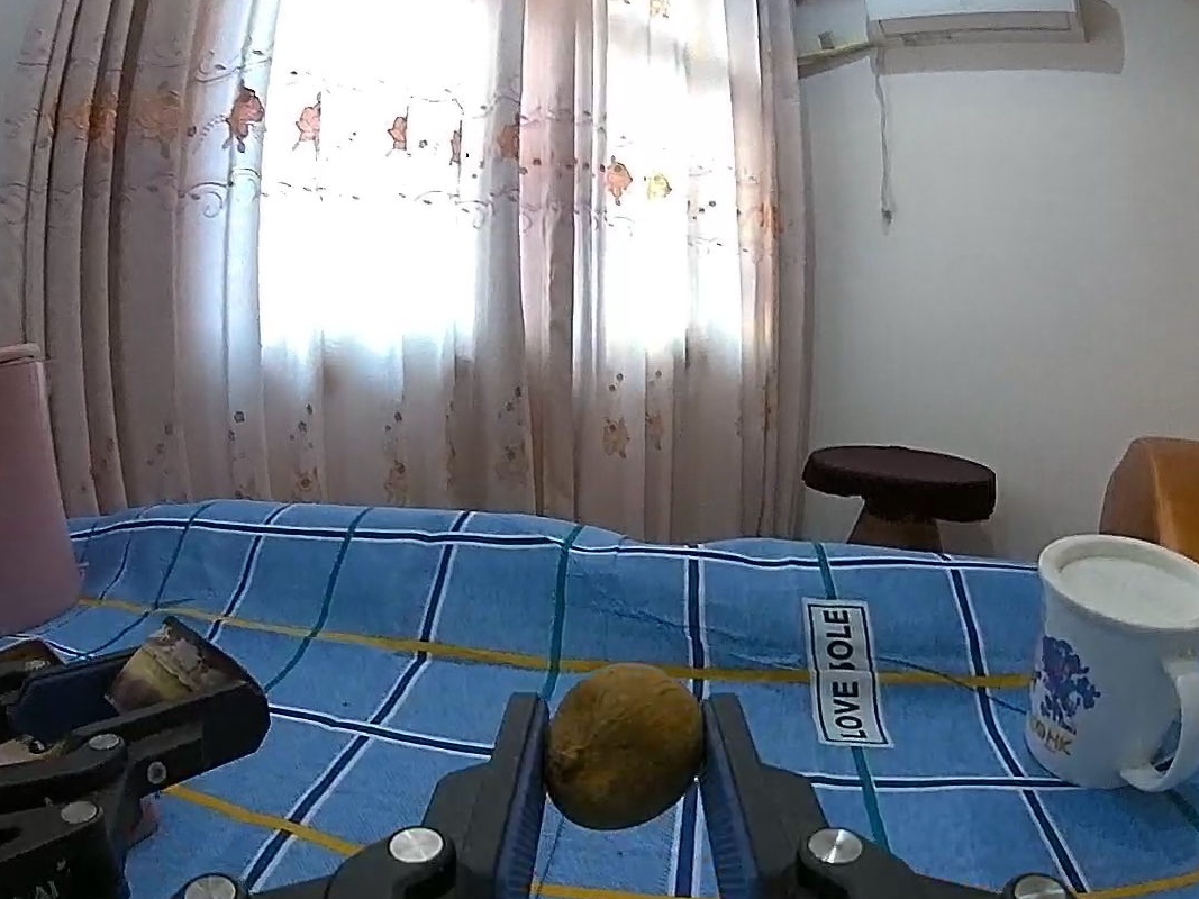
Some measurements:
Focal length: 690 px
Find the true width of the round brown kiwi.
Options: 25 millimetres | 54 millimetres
25 millimetres
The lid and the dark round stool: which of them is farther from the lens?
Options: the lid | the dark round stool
the dark round stool
